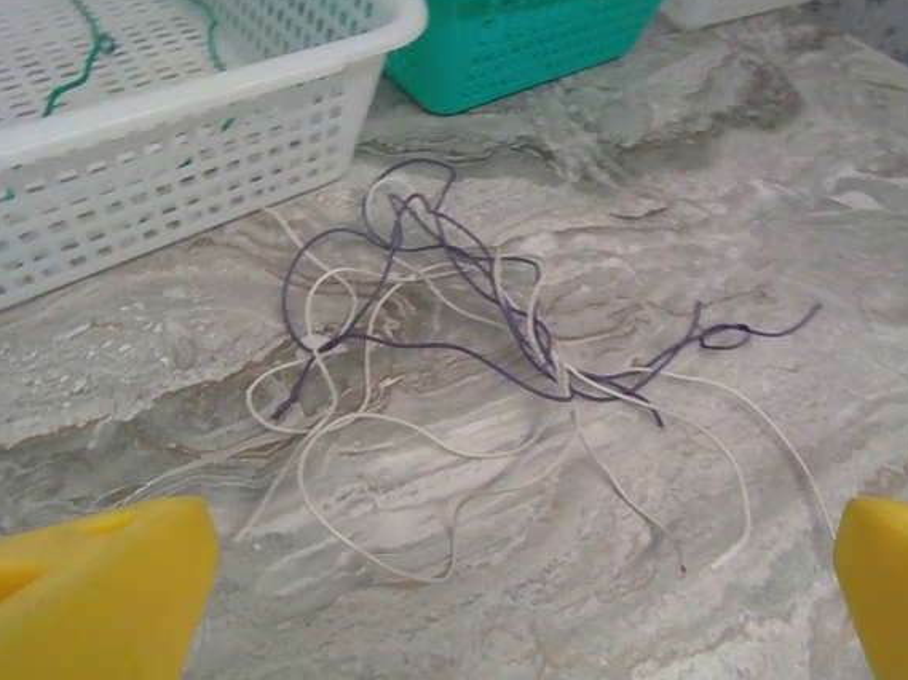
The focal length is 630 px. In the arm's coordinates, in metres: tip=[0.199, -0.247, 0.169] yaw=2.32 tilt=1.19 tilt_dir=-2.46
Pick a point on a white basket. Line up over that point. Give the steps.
White basket: at (189, 154)
Going straight down, the gripper lands: below the image
Gap right in the image ≈ -0.129 m
Gap up in the image ≈ 0.183 m
Image right, in the arm's axes = (cos(yaw), sin(yaw)) = (cos(2.32), sin(2.32)) = (-0.681, 0.732)
Image up, in the arm's axes = (-sin(yaw), cos(yaw)) = (-0.732, -0.681)
Move = gap right × image right + gap up × image up = -0.129 × (-0.681, 0.732) + 0.183 × (-0.732, -0.681) = (-0.046, -0.219) m
Goal = tip + move = (0.199, -0.247) + (-0.046, -0.219) = (0.153, -0.466) m
Length of the move = √((-0.046)² + (-0.219)²) = 0.224 m
Already lined up (within 0.02 m)? 0.224 ≥ 0.02, so no
